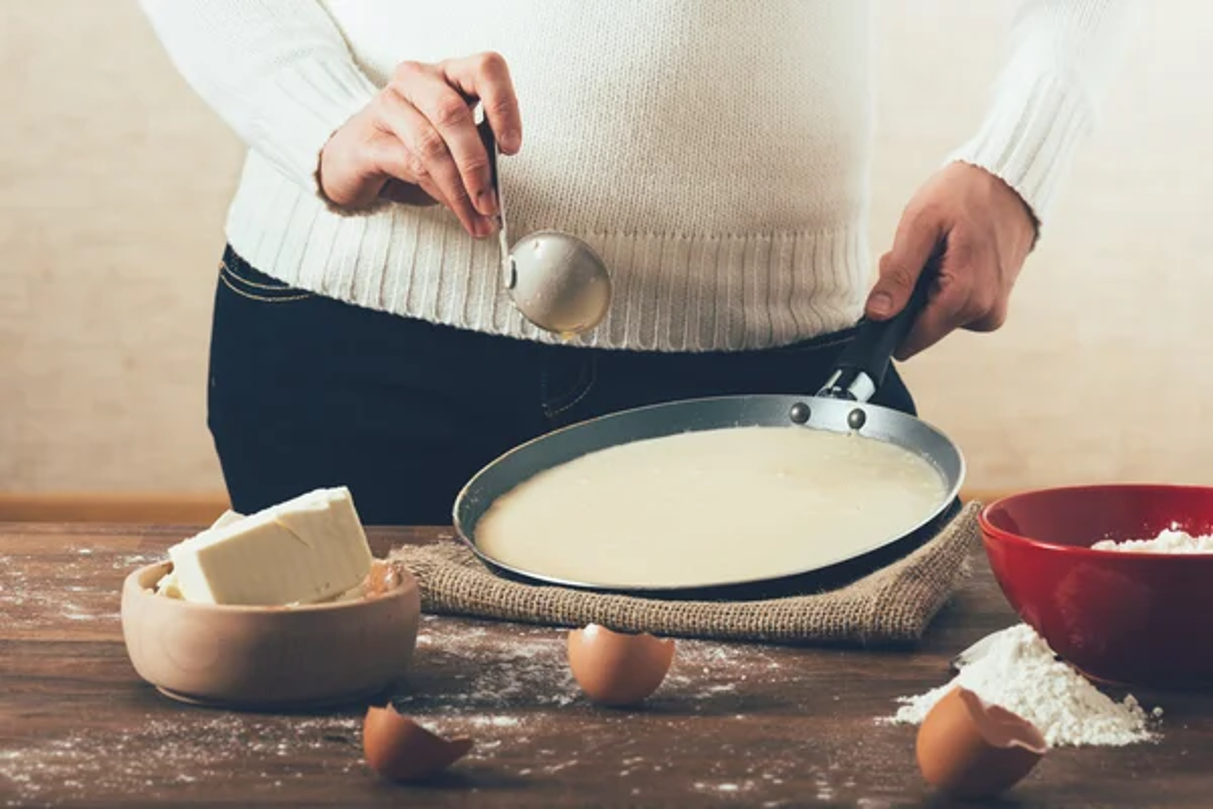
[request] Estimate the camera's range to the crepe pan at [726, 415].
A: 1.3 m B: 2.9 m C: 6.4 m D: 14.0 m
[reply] A
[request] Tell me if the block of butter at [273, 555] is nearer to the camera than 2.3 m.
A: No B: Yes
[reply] B
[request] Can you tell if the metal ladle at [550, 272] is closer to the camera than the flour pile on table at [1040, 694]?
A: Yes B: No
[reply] B
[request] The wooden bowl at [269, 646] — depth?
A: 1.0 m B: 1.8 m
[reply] A
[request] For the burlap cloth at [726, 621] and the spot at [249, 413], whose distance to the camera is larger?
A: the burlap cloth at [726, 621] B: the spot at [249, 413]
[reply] B
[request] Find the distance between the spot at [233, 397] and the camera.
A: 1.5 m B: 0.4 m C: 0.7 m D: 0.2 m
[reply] A
